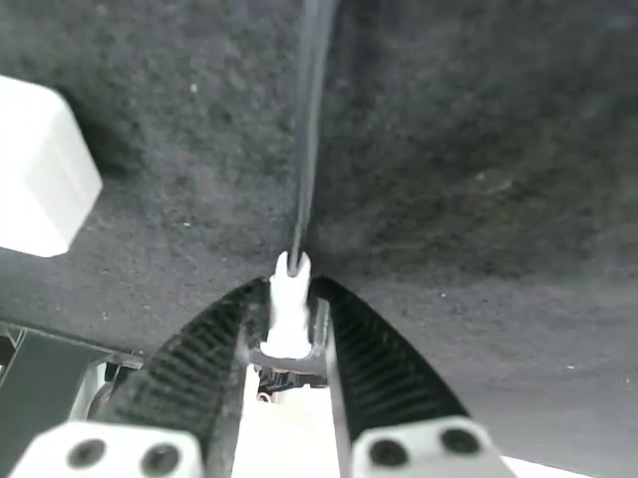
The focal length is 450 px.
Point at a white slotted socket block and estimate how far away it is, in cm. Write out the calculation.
Pixel: (50, 176)
Edges: (51, 90), (51, 256)
Apparent size = 256 - 90 = 166 px
Physical size: about 3.1 cm
Distance = focal length * physical size / apparent size = 450 * 3.1 / 166 = 8.4 cm
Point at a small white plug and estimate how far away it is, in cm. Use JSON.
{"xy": [286, 288], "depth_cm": 11.7}
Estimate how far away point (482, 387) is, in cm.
19.5
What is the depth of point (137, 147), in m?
0.089
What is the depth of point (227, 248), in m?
0.119
